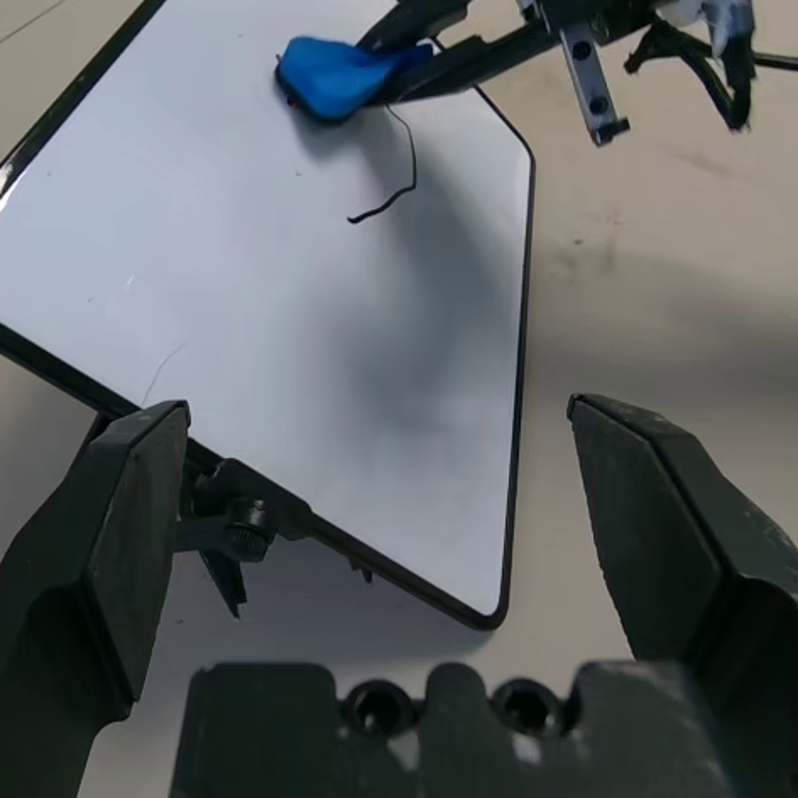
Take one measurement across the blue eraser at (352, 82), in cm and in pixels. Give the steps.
True size ≈ 2.8 cm
Opposite edges: (351, 114), (355, 48)
Apparent size = sqrt((355 - 351)^2 + (114 - 48)^2) = 66 px
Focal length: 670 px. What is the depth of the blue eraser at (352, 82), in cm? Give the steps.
Distance = focal length * true size / apparent size = 670 * 2.8 / 66 = 28.4 cm
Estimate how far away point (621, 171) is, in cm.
40.6
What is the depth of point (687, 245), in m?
0.366
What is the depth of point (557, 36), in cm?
24.6
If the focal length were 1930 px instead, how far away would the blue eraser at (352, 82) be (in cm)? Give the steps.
Distance = focal length * true size / apparent size = 1930 * 2.8 / 66 = 81.9 cm
